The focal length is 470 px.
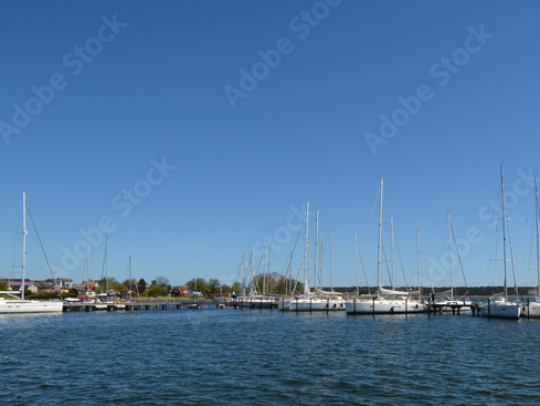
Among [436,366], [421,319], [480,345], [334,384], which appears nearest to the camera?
[334,384]

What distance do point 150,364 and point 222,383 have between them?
8.72m

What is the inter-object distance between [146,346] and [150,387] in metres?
18.7

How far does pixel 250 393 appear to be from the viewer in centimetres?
2041

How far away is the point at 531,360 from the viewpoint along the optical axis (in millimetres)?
26949

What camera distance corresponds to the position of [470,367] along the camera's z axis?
81.7 feet

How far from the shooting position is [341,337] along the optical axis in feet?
144

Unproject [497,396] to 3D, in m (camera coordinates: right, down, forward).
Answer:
(9.63, 8.23, 17.82)

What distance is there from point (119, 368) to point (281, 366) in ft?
30.5

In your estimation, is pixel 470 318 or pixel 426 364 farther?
pixel 470 318

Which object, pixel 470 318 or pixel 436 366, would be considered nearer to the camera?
pixel 436 366

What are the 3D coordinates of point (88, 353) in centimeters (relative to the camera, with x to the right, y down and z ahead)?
(-1285, 1136, 3630)

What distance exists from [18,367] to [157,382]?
35.1 ft

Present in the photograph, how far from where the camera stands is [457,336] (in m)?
42.7

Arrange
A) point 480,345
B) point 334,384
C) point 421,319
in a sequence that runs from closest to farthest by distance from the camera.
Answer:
point 334,384, point 480,345, point 421,319

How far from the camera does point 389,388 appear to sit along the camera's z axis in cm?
2036

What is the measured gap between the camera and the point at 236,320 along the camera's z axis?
7703 centimetres

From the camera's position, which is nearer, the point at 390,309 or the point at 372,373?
the point at 372,373

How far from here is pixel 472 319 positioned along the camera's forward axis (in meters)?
68.7

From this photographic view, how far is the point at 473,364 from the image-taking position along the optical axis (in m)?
26.0

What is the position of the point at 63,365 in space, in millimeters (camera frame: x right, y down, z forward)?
(-12230, 10206, 30395)

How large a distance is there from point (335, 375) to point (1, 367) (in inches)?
774

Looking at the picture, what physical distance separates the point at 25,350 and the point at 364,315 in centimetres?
4915
